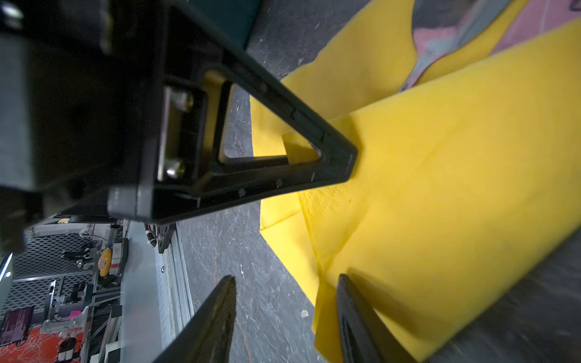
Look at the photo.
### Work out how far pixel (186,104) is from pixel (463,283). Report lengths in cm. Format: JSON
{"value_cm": 11.2}

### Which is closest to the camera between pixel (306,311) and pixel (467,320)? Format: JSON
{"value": "pixel (467,320)"}

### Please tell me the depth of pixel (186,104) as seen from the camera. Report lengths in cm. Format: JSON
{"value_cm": 6.8}

